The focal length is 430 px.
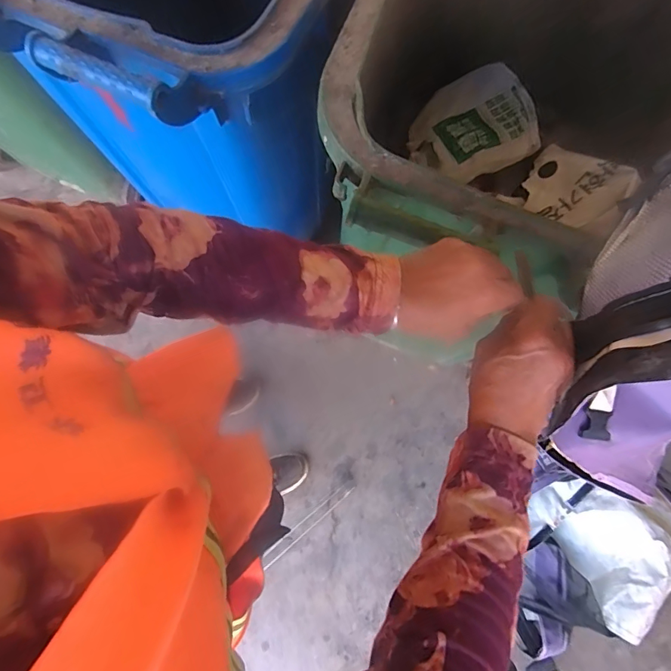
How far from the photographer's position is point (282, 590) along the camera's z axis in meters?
1.242

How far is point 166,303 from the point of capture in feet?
1.056

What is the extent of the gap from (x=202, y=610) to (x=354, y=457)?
1.040 meters

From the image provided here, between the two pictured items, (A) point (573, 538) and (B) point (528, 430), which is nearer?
(B) point (528, 430)

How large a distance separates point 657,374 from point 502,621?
184 millimetres

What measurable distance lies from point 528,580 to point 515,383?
3.878ft

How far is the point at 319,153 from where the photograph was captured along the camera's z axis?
0.872 metres

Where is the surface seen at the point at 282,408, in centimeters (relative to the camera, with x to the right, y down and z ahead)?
(-16.6, 22.7, 133.9)

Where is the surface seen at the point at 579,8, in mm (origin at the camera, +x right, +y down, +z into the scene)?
(426, -569, 752)

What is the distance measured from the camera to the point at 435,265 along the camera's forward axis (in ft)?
1.098

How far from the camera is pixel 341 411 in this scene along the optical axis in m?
1.320

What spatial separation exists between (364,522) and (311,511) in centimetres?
19.2

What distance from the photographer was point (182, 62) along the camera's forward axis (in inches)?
19.02

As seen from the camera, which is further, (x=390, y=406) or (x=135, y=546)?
(x=390, y=406)

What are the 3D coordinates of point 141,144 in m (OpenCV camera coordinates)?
(-0.331, -0.325, 0.736)

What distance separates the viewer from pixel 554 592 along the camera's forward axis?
1.185m

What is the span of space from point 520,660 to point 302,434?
83.7cm

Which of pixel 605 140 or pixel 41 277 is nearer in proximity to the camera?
pixel 41 277

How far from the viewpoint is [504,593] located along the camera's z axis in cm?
28.5

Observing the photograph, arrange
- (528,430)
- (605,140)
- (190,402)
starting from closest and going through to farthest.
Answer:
(528,430), (190,402), (605,140)

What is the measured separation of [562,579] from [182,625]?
129.5 cm

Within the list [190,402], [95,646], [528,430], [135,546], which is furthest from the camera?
[190,402]

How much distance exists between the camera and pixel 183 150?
2.489 feet
